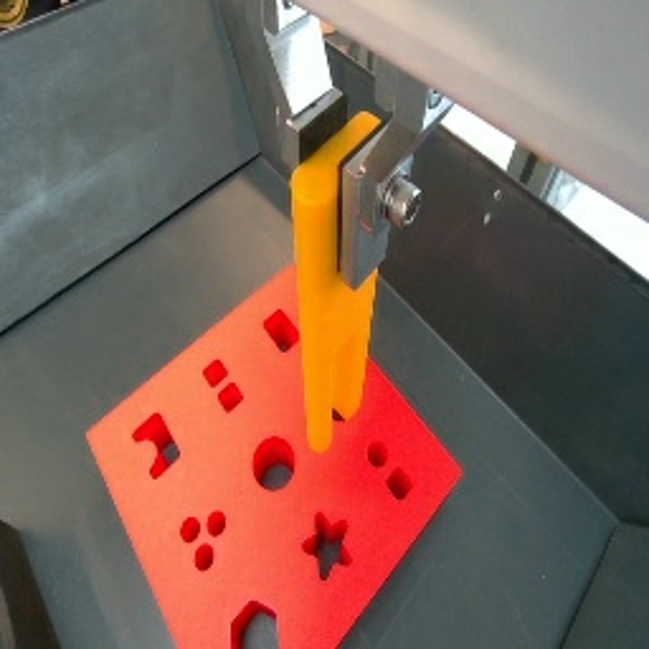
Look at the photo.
The segment joining the surface at (163, 363) and the surface at (432, 229) has a length of 306 millimetres.
Along the camera's viewing axis, the surface at (528, 566) is 345 millimetres out.
Measured from the camera, the surface at (122, 472) is 322 millimetres away.
From the viewpoint of this photo, the surface at (163, 363) is 425 millimetres away.
In the real scene, the surface at (148, 472) and the surface at (386, 556) are separated by 197 millimetres, point to point.
Weighing the surface at (414, 391) against the surface at (148, 472) for camera distance, the nearer is the surface at (148, 472).
The depth of the surface at (386, 556) is 300 millimetres.
The distance from the camera to the surface at (432, 229) comes out to 417 millimetres.
